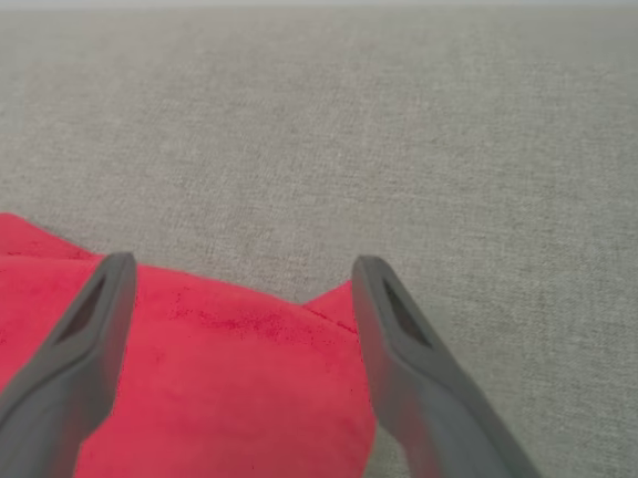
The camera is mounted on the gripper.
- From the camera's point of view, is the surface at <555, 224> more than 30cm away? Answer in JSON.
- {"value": false}
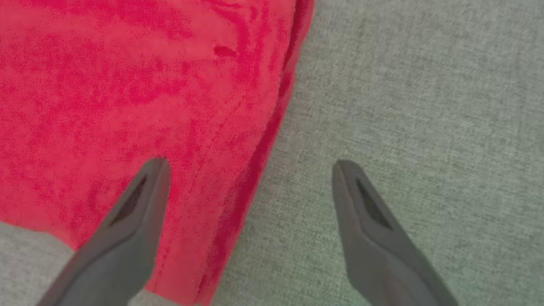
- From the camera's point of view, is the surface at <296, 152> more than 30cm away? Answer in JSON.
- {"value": false}
